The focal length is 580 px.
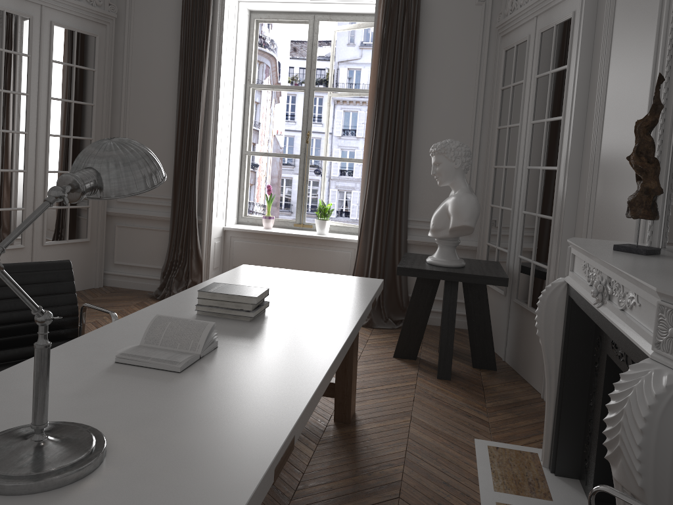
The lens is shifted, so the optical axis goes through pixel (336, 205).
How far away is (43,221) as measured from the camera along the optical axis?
17.4 ft

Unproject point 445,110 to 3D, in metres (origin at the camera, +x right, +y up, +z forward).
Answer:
(1.00, 0.87, 5.33)

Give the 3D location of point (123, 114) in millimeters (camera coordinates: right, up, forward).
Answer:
(-2175, 930, 5924)

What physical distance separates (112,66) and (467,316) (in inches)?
165

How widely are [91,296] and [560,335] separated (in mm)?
4390

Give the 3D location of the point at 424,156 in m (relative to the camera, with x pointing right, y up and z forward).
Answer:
(0.81, 0.46, 5.38)

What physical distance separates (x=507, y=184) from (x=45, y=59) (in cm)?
417

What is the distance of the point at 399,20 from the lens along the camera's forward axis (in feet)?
17.2

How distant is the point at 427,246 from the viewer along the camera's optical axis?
17.8 ft

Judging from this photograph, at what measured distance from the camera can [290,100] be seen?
30.0 feet

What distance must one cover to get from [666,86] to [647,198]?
26.2 inches

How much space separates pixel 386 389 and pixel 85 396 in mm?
2499

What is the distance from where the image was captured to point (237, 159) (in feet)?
20.7

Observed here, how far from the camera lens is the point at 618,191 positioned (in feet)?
10.6

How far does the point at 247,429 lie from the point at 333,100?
26.1 feet

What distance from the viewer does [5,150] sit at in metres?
4.93

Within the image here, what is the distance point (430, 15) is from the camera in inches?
209

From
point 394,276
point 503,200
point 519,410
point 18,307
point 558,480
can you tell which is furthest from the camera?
point 394,276

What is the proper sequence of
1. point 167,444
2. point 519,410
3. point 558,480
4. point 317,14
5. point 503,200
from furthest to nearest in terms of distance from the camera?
point 317,14, point 503,200, point 519,410, point 558,480, point 167,444

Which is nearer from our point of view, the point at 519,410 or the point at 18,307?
the point at 18,307

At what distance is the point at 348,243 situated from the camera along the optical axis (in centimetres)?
592

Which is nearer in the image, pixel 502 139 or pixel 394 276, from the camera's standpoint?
pixel 502 139

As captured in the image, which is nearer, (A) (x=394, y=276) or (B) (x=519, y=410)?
(B) (x=519, y=410)
